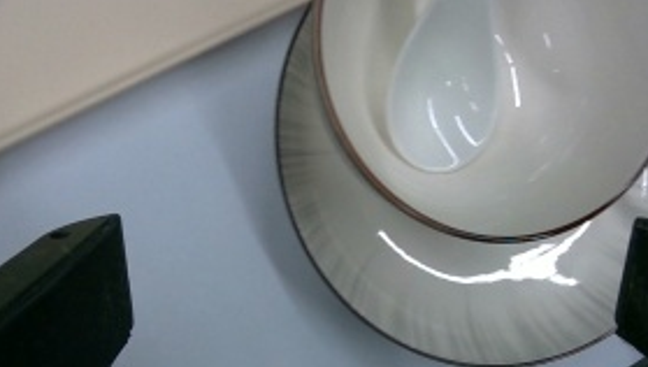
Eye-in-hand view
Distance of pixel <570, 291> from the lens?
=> It's about 214 millimeters away.
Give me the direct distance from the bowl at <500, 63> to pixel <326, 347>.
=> They're about 136 millimeters apart.
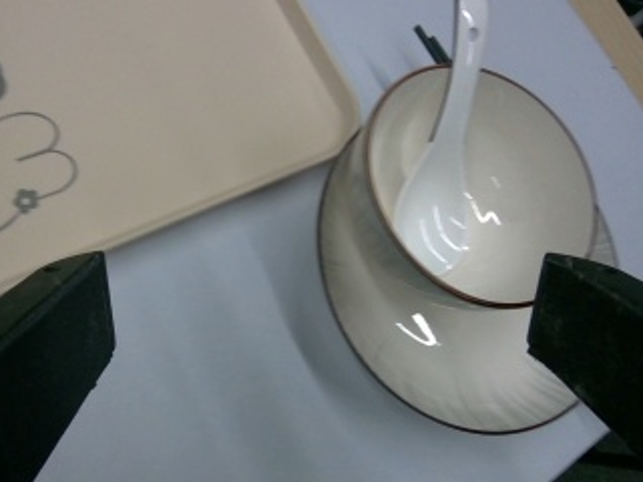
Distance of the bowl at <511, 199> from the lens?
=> It's about 245 millimeters away.
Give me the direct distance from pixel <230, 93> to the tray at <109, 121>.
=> They're about 69 millimeters apart.
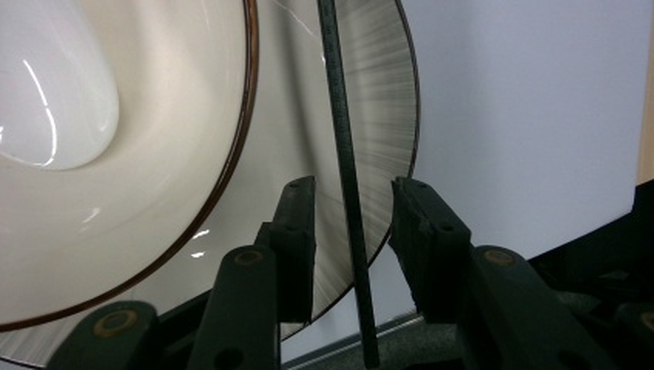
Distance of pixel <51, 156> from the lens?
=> It's about 102 millimeters away.
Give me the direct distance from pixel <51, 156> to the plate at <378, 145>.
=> They're about 108 millimeters apart.
